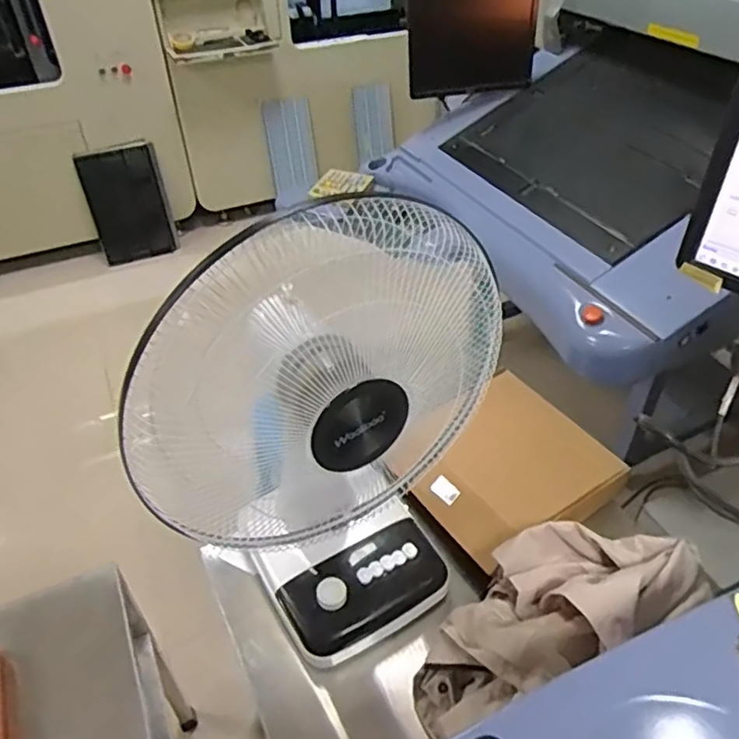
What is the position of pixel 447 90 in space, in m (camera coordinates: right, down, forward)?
(0.241, -0.860, 1.902)

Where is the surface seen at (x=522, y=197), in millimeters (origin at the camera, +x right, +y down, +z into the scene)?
(406, -455, 1638)

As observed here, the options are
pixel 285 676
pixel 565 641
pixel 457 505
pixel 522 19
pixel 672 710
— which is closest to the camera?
pixel 672 710

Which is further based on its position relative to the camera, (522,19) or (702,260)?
(522,19)

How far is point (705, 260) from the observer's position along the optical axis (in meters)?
0.643

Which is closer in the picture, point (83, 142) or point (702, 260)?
point (702, 260)

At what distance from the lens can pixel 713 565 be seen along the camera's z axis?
4.084 ft

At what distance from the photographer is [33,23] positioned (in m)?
2.350

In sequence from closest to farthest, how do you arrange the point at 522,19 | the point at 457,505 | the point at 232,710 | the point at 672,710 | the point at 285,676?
the point at 672,710, the point at 285,676, the point at 457,505, the point at 232,710, the point at 522,19

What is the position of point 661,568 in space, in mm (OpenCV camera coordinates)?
(413, 281, 871)

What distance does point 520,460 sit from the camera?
1086 millimetres

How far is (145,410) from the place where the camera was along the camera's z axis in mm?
627

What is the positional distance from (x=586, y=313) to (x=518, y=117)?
0.805m

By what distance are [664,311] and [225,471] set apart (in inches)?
35.56

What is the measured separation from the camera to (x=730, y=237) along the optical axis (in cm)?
62.0

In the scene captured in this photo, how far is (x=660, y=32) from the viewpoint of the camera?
5.357ft

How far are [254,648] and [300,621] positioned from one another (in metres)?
0.080

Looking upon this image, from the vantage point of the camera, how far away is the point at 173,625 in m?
1.567

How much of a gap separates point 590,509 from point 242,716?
955 millimetres

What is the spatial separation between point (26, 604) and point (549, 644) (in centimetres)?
78.2

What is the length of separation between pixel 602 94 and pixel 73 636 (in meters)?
1.794

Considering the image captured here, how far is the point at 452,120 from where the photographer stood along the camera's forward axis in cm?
195.5

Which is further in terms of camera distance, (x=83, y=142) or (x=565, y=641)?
(x=83, y=142)
